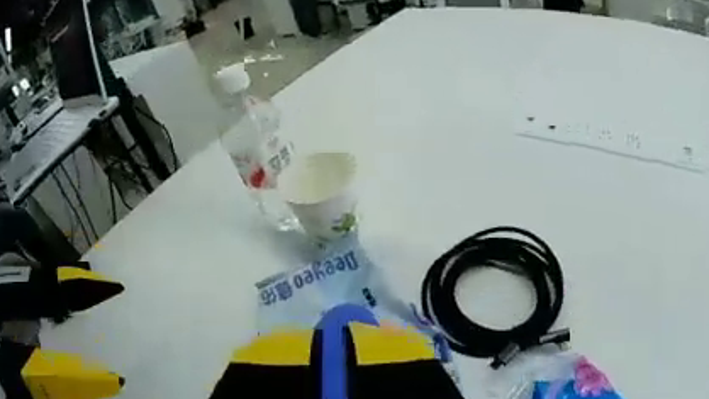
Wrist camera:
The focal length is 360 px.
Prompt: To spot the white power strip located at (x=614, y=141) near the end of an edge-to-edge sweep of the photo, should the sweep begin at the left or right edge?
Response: left

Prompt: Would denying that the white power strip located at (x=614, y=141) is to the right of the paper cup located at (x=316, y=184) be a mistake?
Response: yes

